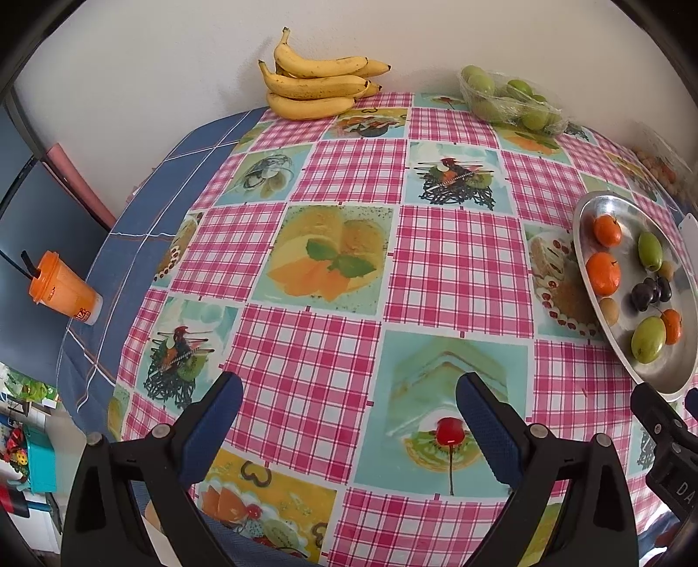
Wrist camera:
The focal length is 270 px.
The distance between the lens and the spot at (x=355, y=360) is 193 millimeters.
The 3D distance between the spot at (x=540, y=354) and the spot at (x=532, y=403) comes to 39 millimeters.
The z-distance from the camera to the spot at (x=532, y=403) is 151 millimeters.
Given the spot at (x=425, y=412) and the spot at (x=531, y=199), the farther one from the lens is the spot at (x=531, y=199).
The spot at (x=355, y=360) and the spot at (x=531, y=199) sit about 253 millimeters from each other.
